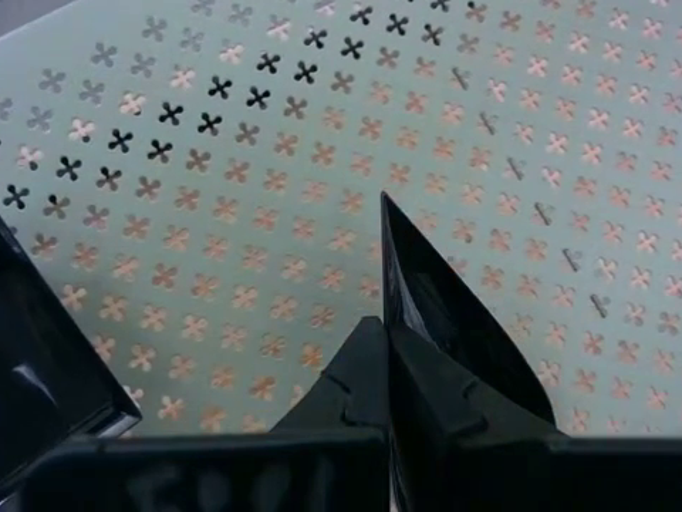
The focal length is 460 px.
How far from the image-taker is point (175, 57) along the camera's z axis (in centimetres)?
13.3

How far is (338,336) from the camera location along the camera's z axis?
129 millimetres

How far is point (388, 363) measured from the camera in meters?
0.084

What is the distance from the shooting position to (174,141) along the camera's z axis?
13.1 cm

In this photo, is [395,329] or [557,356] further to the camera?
[557,356]

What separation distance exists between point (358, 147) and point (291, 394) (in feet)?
0.238

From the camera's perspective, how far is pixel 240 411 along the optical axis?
12.5 cm

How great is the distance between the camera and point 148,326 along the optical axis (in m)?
0.126

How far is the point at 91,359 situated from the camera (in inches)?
4.75

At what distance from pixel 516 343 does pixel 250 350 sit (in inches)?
2.97

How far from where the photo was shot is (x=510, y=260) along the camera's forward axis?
13.4cm

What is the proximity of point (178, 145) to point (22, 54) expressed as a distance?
50 millimetres

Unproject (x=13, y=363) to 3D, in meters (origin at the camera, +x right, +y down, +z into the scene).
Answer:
(-0.084, 0.028, 0.119)

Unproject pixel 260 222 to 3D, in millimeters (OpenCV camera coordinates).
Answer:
(-23, -9, 131)

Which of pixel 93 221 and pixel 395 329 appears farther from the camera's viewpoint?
pixel 93 221

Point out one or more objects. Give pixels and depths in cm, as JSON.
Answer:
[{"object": "black leaf-shaped mini plate", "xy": [448, 320], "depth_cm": 11.5}]

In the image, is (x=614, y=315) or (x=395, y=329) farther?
(x=614, y=315)

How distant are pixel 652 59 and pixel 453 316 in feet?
0.353
